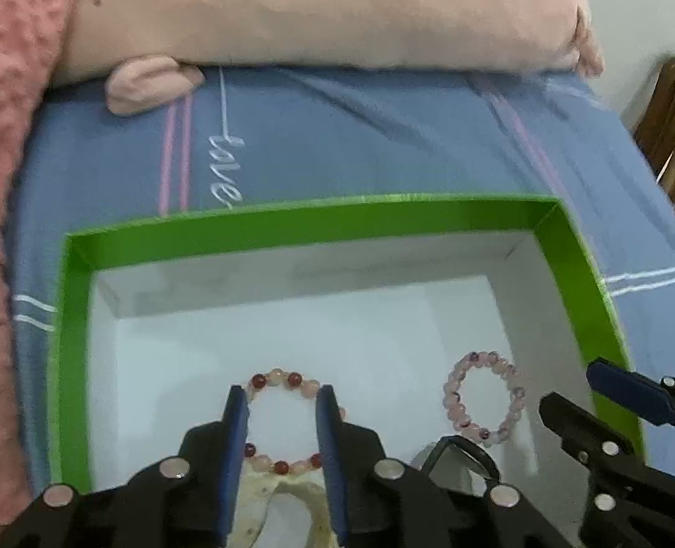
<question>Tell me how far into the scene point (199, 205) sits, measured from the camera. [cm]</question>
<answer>I'd estimate 23.8 cm.</answer>
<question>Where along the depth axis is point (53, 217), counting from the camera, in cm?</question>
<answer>The depth is 20.8 cm.</answer>
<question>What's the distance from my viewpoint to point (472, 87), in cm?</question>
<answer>About 38.3 cm from the camera.</answer>
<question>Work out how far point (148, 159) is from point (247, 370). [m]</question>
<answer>I get 0.173 m.</answer>
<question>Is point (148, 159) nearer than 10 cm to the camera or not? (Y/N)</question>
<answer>N</answer>
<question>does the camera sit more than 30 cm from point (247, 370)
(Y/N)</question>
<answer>N</answer>
